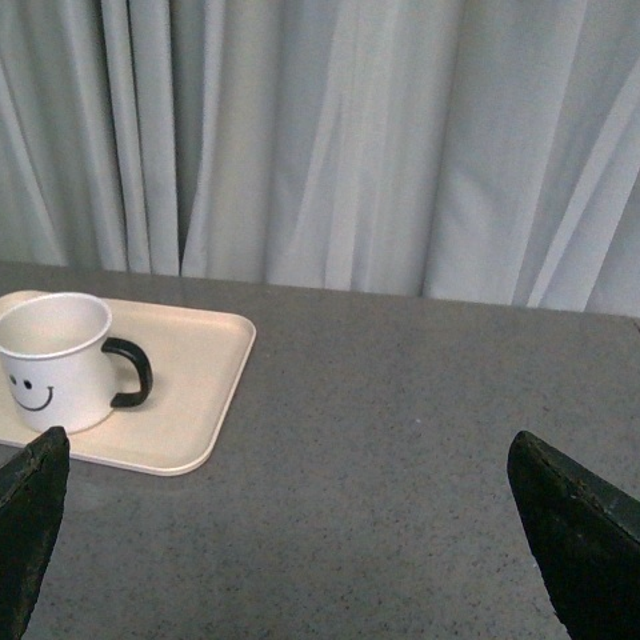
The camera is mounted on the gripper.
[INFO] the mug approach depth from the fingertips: 0.254 meters
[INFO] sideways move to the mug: Left: 0.161 meters
